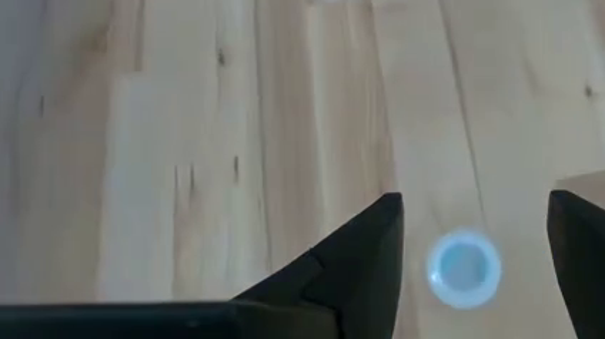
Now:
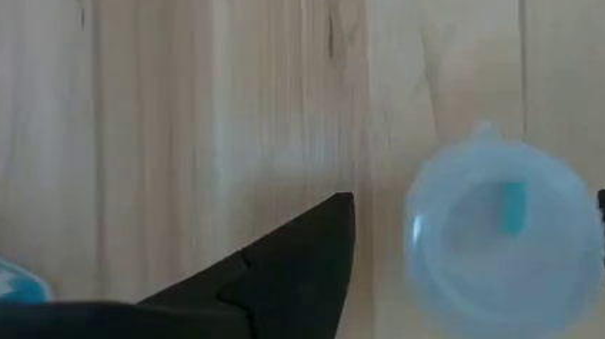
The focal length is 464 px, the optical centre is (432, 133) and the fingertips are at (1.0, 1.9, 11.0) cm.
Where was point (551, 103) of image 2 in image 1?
[498, 217]
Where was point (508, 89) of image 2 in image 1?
[474, 214]
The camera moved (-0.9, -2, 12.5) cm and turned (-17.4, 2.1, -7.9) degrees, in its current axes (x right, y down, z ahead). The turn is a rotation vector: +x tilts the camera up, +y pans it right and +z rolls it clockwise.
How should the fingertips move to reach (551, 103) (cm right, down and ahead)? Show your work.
Same point in image 1: (498, 217)
Lens distortion: small
Corrected for the turn = (498, 217) rotated by (17.4, -2.1, 7.9) degrees = (478, 82)
Shift in x = 478 - 551 = -73 px
Pixels from centre = 478 - 432 = 46 px
Depth = (focal length * move right - pixels from centre * move ahead) / shift = (464 * (-0.9) - 46 * 12.5) / (-73) = (-417.6 - 575) / (-73) = -992.6 / (-73) = 13.6 cm
Right of the camera = (x - centre x) * depth / focal length = (551 - 432) * 13.6 / 464 = 3.5 cm
Down from the camera = (y - centre y) * depth / focal length = (103 - 133) * 13.6 / 464 = -0.9 cm
Offset = (right, down, depth) - fingertips = (3.5, -0.9, 13.6) - (1.0, 1.9, 11.0) = (2.5, -2.8, 2.6) cm
If I closed now, would that point be between the fingertips? no
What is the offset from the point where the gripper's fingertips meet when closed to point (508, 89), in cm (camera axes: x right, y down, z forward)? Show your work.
Same point in image 1: (474, 214)
Lens distortion: small
Corrected for the turn = (474, 214) rotated by (17.4, -2.1, 7.9) degrees = (455, 76)
Shift in x = 455 - 508 = -53 px
Pixels from centre = 455 - 432 = 23 px
Depth = (focal length * move right - pixels from centre * move ahead) / shift = (464 * (-0.9) - 23 * 12.5) / (-53) = (-417.6 - 287.5) / (-53) = -705.1 / (-53) = 13.3 cm
Right of the camera = (x - centre x) * depth / focal length = (508 - 432) * 13.3 / 464 = 2.2 cm
Down from the camera = (y - centre y) * depth / focal length = (89 - 133) * 13.3 / 464 = -1.3 cm
Offset = (right, down, depth) - fingertips = (2.2, -1.3, 13.3) - (1.0, 1.9, 11.0) = (1.2, -3.2, 2.3) cm
If I closed now, would that point be between the fingertips? no
